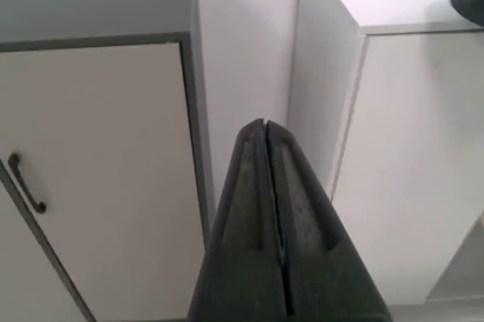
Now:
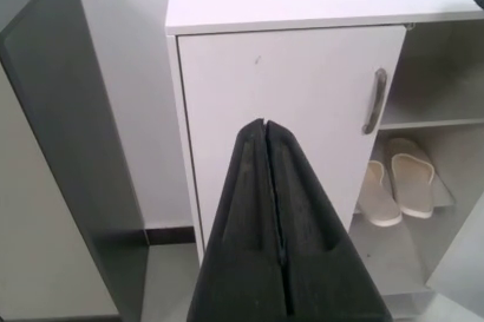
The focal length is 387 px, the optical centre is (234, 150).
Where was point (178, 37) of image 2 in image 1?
[370, 36]
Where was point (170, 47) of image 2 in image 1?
[358, 48]
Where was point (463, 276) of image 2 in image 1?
out of view
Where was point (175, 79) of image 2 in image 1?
[352, 80]
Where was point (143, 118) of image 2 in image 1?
[237, 118]
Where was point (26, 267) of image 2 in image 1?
[138, 270]
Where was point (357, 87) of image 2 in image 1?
out of view
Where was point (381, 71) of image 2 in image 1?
out of view
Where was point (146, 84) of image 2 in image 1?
[248, 84]
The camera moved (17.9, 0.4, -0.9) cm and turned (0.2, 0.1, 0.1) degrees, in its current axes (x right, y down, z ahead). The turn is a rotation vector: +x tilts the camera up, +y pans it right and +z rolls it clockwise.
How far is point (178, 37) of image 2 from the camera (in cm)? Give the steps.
Match in image 1: (370, 36)
Lens distortion: small
Corrected for the turn = (370, 36) rotated by (-0.2, -0.1, -0.1) degrees = (369, 37)
Shift in x = 369 - 178 = 191 px
Pixels from centre = 369 - 234 = 135 px
Depth = (focal length × move right - pixels from centre × move ahead) / shift = (387 × 17.9 - 135 × (-0.9)) / 191 = (6927.3 - (-121.5)) / 191 = 7048.8 / 191 = 36.9 cm
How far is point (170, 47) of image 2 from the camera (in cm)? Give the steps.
Match in image 1: (358, 48)
Lens distortion: small
Corrected for the turn = (358, 48) rotated by (-0.2, -0.1, -0.1) degrees = (357, 49)
Shift in x = 357 - 170 = 187 px
Pixels from centre = 357 - 234 = 123 px
Depth = (focal length × move right - pixels from centre × move ahead) / shift = (387 × 17.9 - 123 × (-0.9)) / 187 = (6927.3 - (-110.7)) / 187 = 7038 / 187 = 37.6 cm
